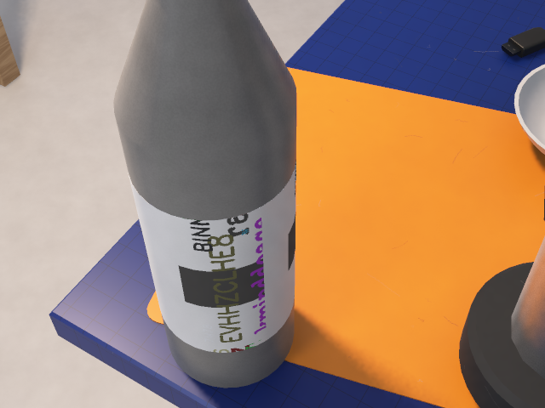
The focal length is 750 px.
If I'm looking through this camera, how far away is the spot at pixel 185,259, in inches? Roughly is fine.
Answer: 13
If I'm looking through this camera, how far away is the spot at pixel 164,110, in inches? Roughly is fine.
Answer: 11
If I'm looking through this camera, how far away is the spot at pixel 106,405, in inches? Roughly is fine.
Answer: 47
If I'm looking through this camera, how far away is the spot at pixel 429,151, in inches? Roughly is fine.
Answer: 22
If I'm looking through this camera, how far away is the plug at 525,42, in inches? Roughly is fine.
Answer: 24
If I'm looking through this camera, how far away is the spot at pixel 255,127, in inches? Roughly is fine.
Answer: 11
